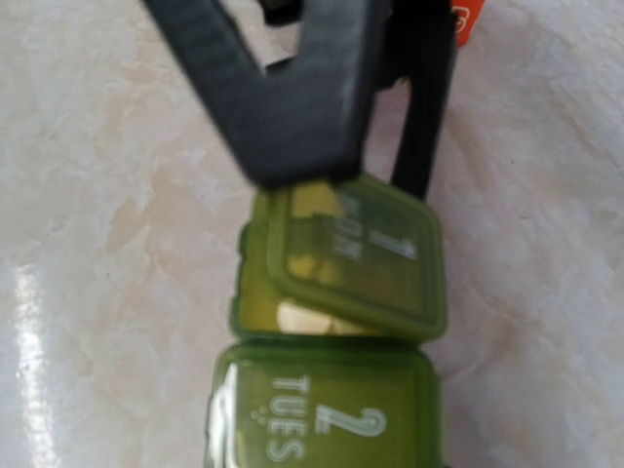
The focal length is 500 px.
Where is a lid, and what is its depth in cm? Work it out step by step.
Pixel: (291, 405)
Edge pixels: (210, 405), (439, 405)
Size in the image = 439 - 210 = 229 px
Real size: about 4.1 cm
Distance from the camera = focal length * real size / size in the image = 500 * 4.1 / 229 = 9.0 cm
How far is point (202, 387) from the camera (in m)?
0.180
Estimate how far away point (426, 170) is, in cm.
15.3
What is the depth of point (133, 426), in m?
0.169
